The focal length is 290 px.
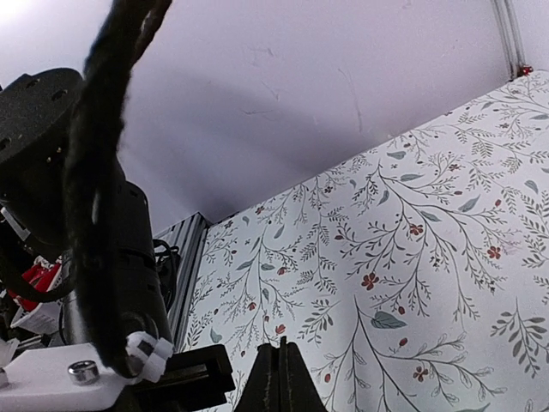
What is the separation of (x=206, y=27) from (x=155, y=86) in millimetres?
136

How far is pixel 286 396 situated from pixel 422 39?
534 mm

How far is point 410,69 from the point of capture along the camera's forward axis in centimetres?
43.5

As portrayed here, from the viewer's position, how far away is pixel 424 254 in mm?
259

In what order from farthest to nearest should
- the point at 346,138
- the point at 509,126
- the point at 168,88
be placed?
the point at 346,138 > the point at 168,88 > the point at 509,126

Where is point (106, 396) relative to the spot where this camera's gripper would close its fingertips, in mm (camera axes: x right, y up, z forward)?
(-35, 14, -51)

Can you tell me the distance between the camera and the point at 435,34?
0.394m

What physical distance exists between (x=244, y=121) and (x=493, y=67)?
1.630 feet

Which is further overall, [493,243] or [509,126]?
[509,126]

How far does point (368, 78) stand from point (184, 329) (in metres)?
0.484

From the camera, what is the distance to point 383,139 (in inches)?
20.22

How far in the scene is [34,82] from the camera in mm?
89

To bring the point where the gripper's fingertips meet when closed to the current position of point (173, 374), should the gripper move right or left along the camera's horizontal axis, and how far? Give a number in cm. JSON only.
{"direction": "left", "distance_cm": 4.3}

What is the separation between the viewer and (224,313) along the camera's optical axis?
34.4 cm

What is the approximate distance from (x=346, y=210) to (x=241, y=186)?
0.263 m

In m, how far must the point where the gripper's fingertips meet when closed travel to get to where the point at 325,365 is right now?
0.169

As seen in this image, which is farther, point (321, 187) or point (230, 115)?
point (230, 115)

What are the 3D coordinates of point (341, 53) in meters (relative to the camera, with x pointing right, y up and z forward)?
(0.108, 0.246, 0.426)

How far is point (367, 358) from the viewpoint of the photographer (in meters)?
0.215

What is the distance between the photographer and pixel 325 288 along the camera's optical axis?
11.63 inches

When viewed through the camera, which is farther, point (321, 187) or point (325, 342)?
point (321, 187)

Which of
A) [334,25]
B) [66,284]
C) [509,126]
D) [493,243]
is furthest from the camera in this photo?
[334,25]

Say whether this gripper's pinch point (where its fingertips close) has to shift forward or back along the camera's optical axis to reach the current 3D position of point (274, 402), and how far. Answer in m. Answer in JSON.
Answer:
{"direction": "back", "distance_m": 0.031}

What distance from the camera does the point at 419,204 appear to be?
307 millimetres

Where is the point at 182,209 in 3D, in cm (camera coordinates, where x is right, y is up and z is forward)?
(-20.1, -1.1, 60.8)

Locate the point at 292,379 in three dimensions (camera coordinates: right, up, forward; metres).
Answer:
(0.005, -0.046, 0.068)

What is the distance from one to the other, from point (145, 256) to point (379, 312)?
20.3 centimetres
